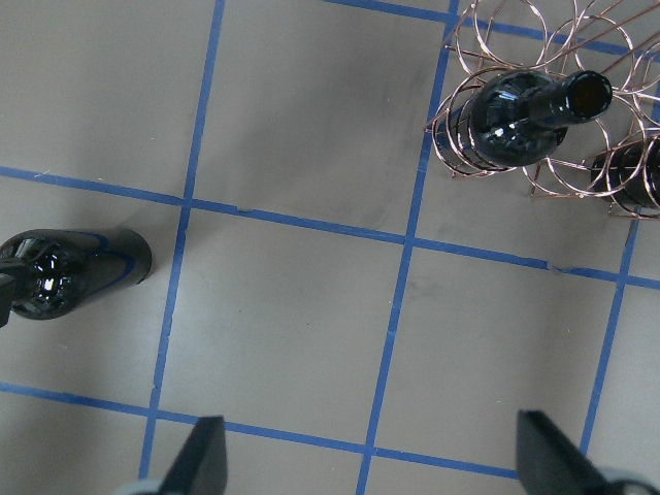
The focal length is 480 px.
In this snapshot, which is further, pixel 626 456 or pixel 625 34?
pixel 626 456

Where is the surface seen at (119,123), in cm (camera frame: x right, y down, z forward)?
(-23.2, -12.9, 50.8)

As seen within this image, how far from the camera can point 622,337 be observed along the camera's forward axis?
525 mm

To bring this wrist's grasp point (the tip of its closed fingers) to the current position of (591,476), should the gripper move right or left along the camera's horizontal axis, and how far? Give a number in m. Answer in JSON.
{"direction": "right", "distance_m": 0.049}

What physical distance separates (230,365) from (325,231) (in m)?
0.18

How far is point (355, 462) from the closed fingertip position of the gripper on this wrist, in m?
0.42

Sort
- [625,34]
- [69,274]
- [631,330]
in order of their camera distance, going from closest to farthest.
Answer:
[69,274]
[625,34]
[631,330]

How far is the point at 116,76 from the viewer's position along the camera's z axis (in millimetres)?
505

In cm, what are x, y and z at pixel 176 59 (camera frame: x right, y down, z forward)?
(-16.8, -19.6, 50.4)

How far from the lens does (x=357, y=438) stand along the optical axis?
1.750 feet

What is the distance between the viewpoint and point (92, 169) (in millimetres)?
512

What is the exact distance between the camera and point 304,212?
1.691ft

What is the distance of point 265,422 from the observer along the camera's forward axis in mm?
532

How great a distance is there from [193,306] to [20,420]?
237 millimetres

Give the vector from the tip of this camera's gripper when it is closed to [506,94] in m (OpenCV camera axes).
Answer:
(0.109, -0.165, 0.175)

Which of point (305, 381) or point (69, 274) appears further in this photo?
point (305, 381)

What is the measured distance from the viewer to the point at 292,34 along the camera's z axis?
0.50 metres

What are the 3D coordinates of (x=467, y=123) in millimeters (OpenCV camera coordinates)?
(102, -94, 371)

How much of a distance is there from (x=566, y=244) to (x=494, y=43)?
0.23 m

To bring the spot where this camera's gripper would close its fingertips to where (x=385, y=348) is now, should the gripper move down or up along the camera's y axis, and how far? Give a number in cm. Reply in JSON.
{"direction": "down", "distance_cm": 5.4}

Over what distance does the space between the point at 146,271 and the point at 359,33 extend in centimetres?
34.0

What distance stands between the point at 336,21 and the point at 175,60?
175mm

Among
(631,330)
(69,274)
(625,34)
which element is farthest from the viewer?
(631,330)

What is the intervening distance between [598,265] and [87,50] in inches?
23.49

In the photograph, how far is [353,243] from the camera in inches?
20.39

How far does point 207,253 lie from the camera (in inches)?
20.42
